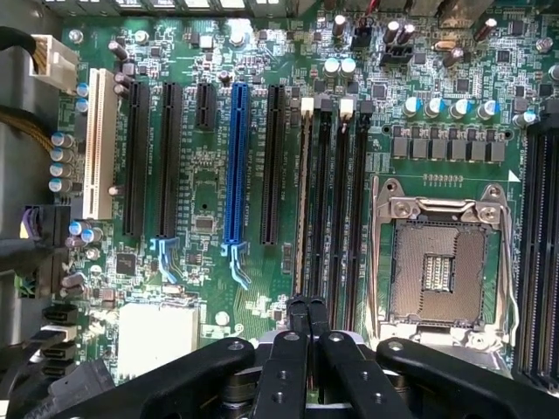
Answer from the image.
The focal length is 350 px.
<question>To pick up the empty CPU socket, how wide is it across?</question>
<answer>4.9 cm</answer>
<question>please estimate depth for the empty CPU socket</question>
<answer>19.1 cm</answer>
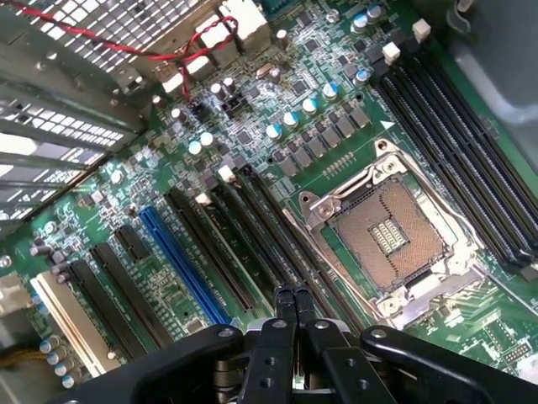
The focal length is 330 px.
<question>To pick up the empty processor socket, how wide is it across?</question>
<answer>4.8 cm</answer>
<question>please estimate depth for the empty processor socket</question>
<answer>20.1 cm</answer>
